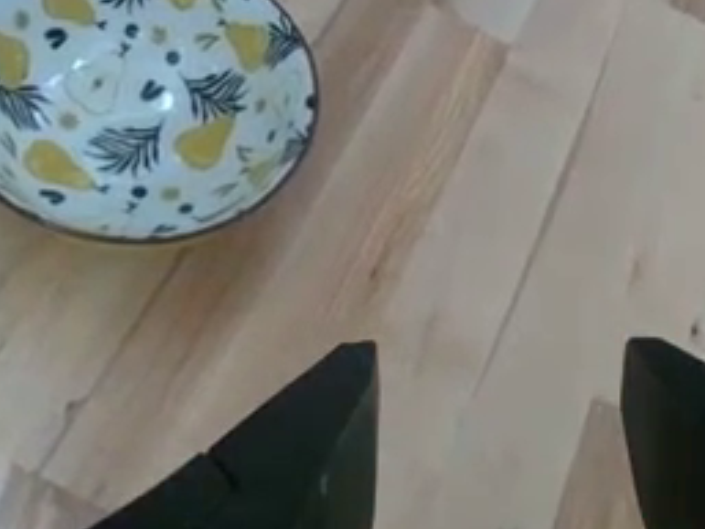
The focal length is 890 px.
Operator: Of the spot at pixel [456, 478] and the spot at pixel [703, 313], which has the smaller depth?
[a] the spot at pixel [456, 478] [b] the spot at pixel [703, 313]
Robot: a
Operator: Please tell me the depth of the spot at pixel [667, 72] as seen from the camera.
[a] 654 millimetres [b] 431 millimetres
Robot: b
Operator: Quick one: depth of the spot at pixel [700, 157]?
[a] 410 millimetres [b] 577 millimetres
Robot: a
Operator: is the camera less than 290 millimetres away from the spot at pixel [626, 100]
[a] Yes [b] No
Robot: b
